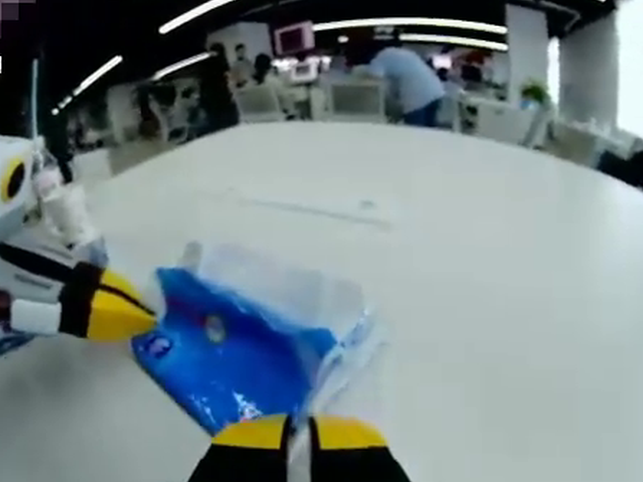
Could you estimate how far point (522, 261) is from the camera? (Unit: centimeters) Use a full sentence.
From the lens, point (522, 261) is about 23.2 cm away.
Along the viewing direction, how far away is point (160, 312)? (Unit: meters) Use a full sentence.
Point (160, 312) sits 0.201 m from the camera.
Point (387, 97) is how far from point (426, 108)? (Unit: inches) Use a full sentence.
The distance of point (426, 108) from point (387, 97) is about 12.6 in.
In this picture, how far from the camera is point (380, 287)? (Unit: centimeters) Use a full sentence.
The estimated depth of point (380, 287) from the camera is 21.5 cm.
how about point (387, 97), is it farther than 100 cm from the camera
yes
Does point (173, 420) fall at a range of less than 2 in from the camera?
no
